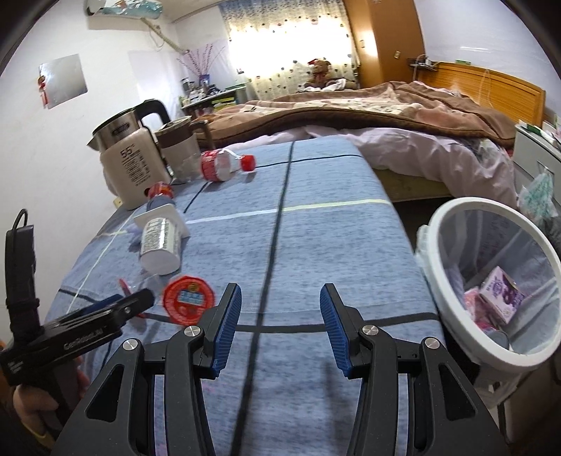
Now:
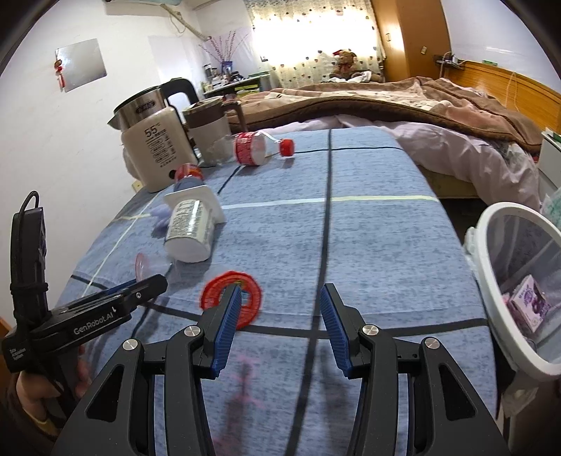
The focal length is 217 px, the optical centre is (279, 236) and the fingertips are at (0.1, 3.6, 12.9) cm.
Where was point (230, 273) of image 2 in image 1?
[184, 278]
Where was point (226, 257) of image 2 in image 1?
[189, 267]
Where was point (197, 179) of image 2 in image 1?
[167, 197]
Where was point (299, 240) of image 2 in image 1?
[251, 248]
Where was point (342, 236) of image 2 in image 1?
[289, 242]
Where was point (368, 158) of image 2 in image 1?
[324, 167]
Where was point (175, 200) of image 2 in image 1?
[145, 220]
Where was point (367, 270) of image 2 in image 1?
[309, 271]
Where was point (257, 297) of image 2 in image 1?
[211, 299]
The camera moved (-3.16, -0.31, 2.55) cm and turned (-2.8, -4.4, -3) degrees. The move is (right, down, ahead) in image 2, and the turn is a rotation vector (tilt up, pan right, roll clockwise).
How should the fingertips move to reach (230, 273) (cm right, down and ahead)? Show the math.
Match in image 1: (184, 278)
Lens distortion: too large to triangulate
Estimated depth ~ 14.1 cm
Right of the camera = (x - centre x) * depth / focal length = (230 - 279) * 14.1 / 217 = -3.2 cm
Down from the camera = (y - centre y) * depth / focal length = (273 - 236) * 14.1 / 217 = 2.4 cm
Offset = (right, down, depth) - fingertips = (-3.2, 2.4, 14.1) - (0.1, 3.6, 12.9) = (-3.3, -1.2, 1.2) cm
Between the fingers? maybe
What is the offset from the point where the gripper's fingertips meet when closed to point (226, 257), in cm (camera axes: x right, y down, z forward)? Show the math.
Match in image 1: (189, 267)
Lens distortion: too large to triangulate
Estimated depth ~ 21.0 cm
Right of the camera = (x - centre x) * depth / focal length = (226 - 279) * 21.0 / 217 = -5.1 cm
Down from the camera = (y - centre y) * depth / focal length = (257 - 236) * 21.0 / 217 = 2.0 cm
Offset = (right, down, depth) - fingertips = (-5.1, 2.0, 21.0) - (0.1, 3.6, 12.9) = (-5.2, -1.6, 8.1) cm
Between the fingers? no
